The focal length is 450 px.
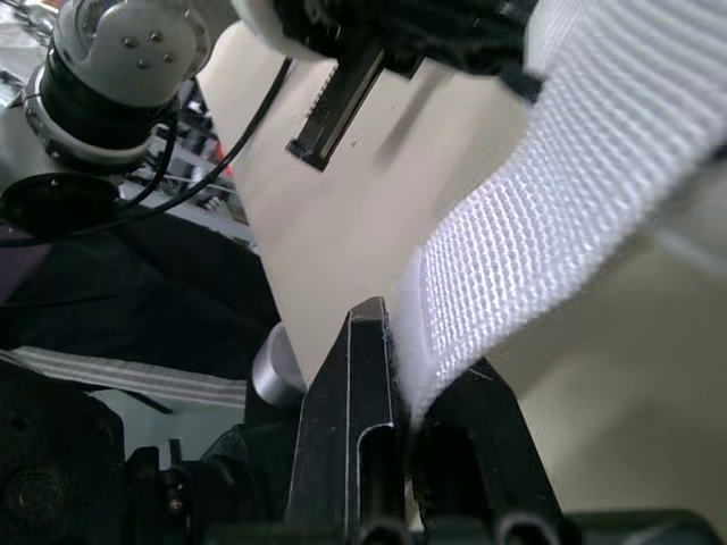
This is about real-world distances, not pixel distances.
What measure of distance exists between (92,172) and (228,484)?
0.20 metres

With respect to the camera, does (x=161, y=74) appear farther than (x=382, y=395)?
Yes

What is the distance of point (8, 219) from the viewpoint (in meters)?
0.24

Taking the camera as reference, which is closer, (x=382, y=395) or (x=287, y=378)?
(x=382, y=395)

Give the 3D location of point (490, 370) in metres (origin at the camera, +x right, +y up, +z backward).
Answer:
(0.020, -0.015, -0.069)

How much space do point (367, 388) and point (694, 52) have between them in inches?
2.44

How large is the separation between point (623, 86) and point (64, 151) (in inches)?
10.18

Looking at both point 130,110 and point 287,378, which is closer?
point 130,110

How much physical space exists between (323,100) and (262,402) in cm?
30.0

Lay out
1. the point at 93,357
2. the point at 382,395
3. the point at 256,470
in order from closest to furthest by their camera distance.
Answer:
the point at 382,395 < the point at 256,470 < the point at 93,357

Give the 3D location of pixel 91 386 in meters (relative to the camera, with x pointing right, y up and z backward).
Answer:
(-0.413, -0.169, -0.657)

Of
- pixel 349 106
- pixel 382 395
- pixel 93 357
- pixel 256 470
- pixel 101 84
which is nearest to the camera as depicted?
pixel 382 395

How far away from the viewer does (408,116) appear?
0.627 ft

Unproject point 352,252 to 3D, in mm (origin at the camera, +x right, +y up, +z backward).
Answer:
(-5, 10, -194)

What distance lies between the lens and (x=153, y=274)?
0.74 m

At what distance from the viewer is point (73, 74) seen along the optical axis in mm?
187

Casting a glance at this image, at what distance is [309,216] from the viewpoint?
0.743ft

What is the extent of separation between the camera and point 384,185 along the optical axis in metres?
0.19

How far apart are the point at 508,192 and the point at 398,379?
33mm

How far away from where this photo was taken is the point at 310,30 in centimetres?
12.5

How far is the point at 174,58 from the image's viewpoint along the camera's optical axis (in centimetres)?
18.4

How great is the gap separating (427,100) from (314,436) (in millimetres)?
160

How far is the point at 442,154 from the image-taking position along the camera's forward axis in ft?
0.56
